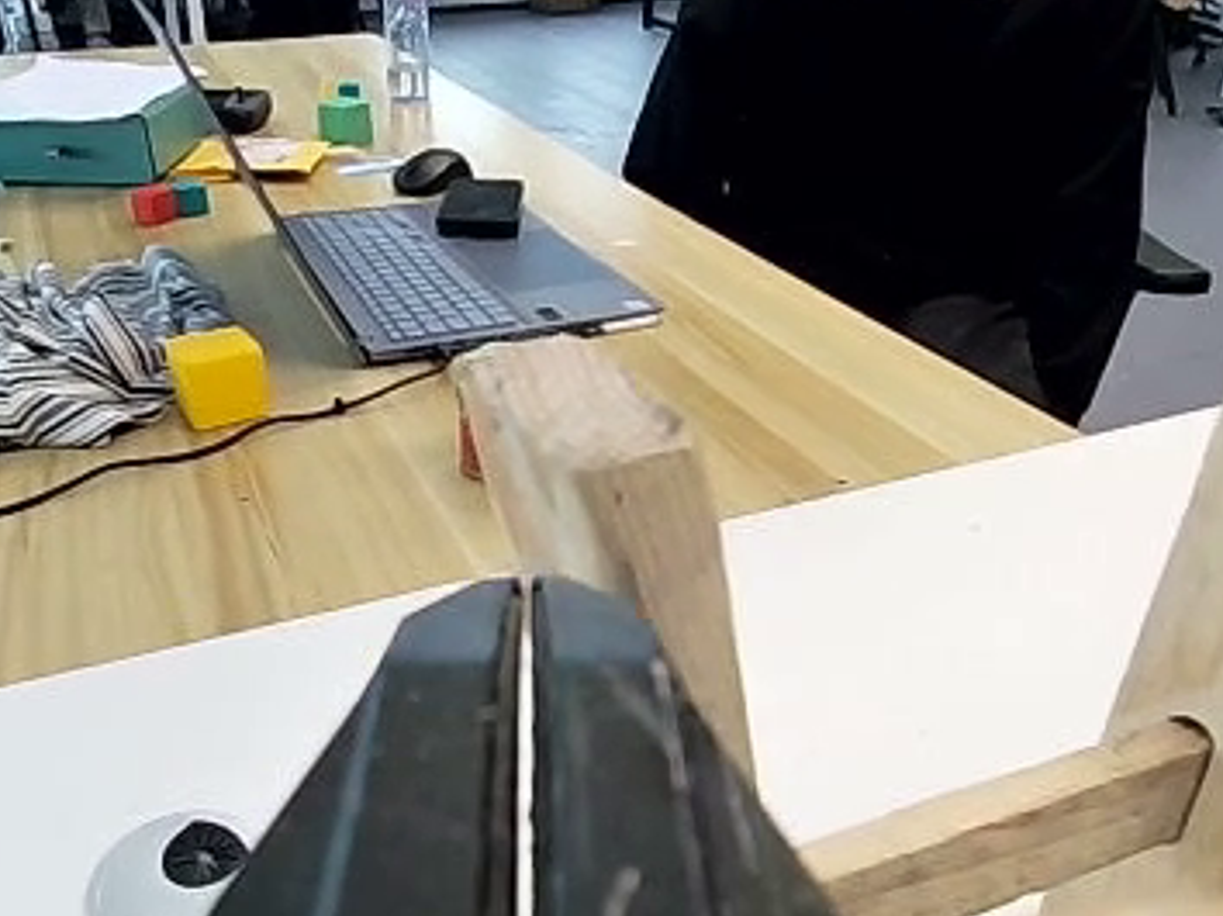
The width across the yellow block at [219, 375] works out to 0.05 m.
